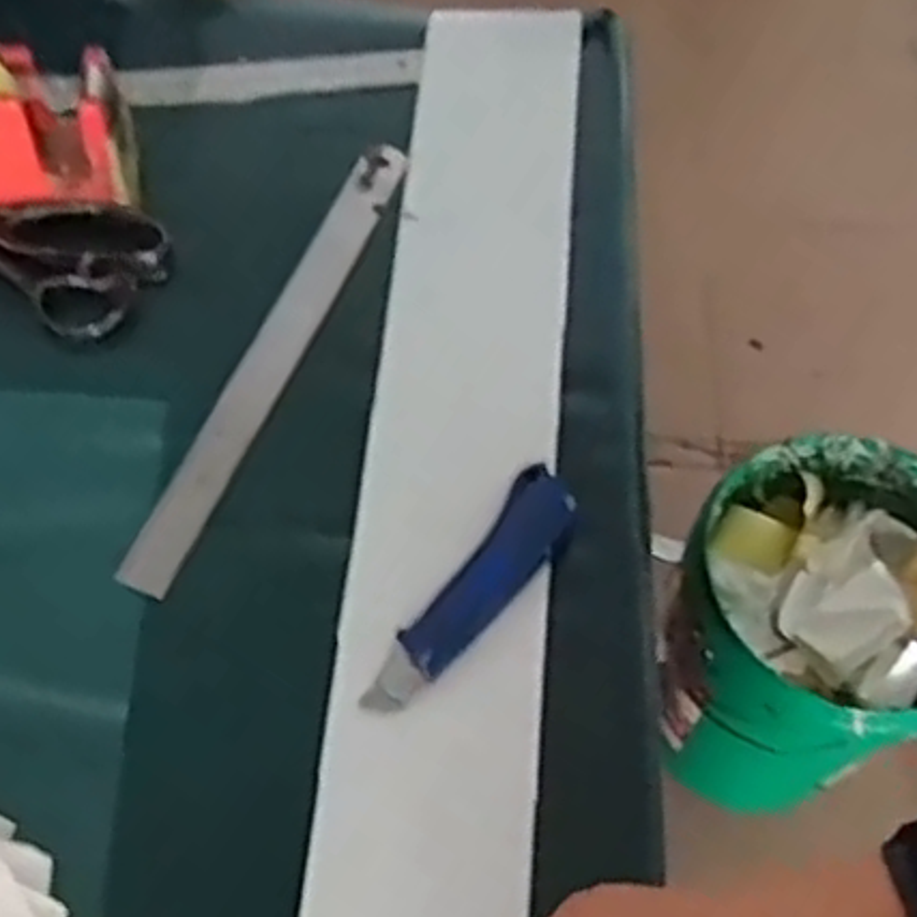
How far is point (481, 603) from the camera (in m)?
0.606
